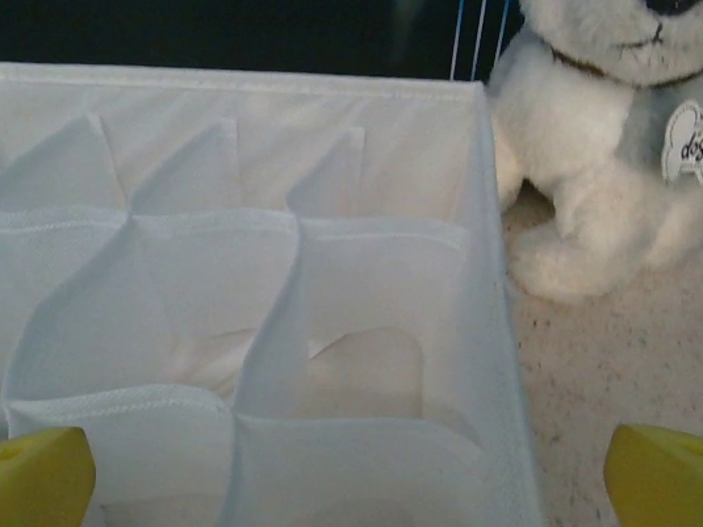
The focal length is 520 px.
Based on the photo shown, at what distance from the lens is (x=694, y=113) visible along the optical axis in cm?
20.8

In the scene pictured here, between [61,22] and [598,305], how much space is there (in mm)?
505

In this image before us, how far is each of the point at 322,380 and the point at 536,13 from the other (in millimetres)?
183

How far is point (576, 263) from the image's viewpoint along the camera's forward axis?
0.839 feet

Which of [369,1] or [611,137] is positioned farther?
[369,1]

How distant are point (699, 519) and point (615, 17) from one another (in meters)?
0.170

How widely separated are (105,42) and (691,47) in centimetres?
47.4

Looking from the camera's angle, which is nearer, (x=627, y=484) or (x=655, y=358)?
(x=627, y=484)

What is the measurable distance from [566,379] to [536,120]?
12.4 cm

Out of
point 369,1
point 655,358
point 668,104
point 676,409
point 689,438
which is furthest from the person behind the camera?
point 369,1

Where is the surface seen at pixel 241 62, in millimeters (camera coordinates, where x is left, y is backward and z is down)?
(102, -473, -186)

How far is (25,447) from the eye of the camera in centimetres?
8.0

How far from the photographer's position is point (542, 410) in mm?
229

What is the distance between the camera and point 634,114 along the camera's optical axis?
215 millimetres

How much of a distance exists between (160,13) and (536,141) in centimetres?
36.5

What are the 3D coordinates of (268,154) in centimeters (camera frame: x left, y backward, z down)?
(4.0, -24.5, -5.2)

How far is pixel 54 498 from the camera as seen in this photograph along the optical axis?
0.269 ft

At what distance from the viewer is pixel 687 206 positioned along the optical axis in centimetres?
24.8

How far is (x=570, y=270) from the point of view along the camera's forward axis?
258 millimetres

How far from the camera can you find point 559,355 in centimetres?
25.1

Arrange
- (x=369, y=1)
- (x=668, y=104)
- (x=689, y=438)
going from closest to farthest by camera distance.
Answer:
(x=689, y=438), (x=668, y=104), (x=369, y=1)

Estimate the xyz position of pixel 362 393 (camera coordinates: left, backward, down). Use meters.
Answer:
(-0.005, -0.232, 0.059)

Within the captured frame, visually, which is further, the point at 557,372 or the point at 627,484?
the point at 557,372
